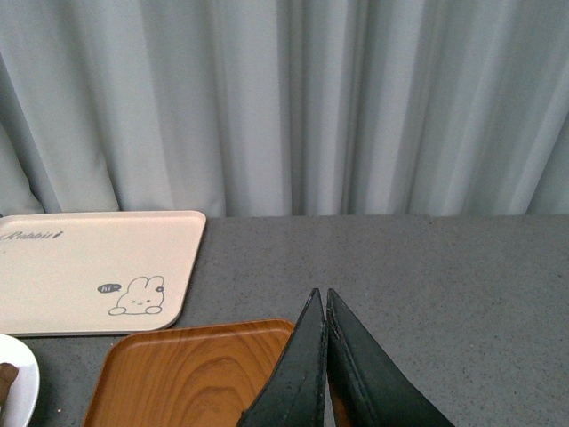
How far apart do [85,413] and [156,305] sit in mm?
149

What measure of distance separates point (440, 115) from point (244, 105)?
329 millimetres

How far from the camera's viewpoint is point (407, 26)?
50.1 centimetres

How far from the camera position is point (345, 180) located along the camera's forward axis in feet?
2.111

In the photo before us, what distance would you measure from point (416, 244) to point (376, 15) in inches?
13.99

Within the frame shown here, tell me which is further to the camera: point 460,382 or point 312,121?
point 312,121

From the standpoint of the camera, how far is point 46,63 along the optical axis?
49.2 cm

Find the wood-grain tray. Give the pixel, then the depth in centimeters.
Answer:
(188, 374), 37.9 centimeters

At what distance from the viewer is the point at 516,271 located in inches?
20.27

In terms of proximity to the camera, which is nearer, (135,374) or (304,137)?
(135,374)

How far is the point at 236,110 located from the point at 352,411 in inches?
21.45

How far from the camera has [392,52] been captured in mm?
528

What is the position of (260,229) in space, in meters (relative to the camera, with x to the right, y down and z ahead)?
(-0.044, 0.020, 0.625)

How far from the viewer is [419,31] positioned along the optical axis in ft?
1.639

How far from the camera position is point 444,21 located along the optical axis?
51.9cm

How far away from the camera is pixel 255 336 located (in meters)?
0.419

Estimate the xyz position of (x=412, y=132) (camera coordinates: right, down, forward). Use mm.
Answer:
(215, -144, 597)
